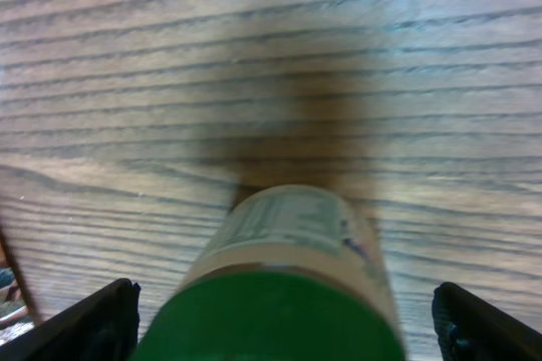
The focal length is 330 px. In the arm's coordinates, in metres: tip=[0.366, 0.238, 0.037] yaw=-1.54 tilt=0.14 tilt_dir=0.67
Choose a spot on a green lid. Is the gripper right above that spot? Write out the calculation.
Green lid: at (251, 316)
Going straight down, the gripper lands at: (303, 230)
Error right in the picture ≈ -0.005 m
Error up in the picture ≈ 0.020 m, ignoring height (the point only appears below the landing spot because of the viewpoint)
Picture right, in the arm's axes = (cos(yaw), sin(yaw)) = (cos(-1.54), sin(-1.54)) = (0.031, -1.000)
Picture up, in the arm's axes = (-sin(yaw), cos(yaw)) = (1.000, 0.031)
Move = error right × picture right + error up × picture up = -0.005 × (0.031, -1.000) + 0.020 × (1.000, 0.031) = (0.020, 0.006) m
Target = tip + move = (0.366, 0.238) + (0.020, 0.006) = (0.386, 0.244) m
Length of the move = √(0.020² + 0.006²) = 0.021 m
Lined up (within 0.02 m)? 0.021 ≥ 0.02, so no
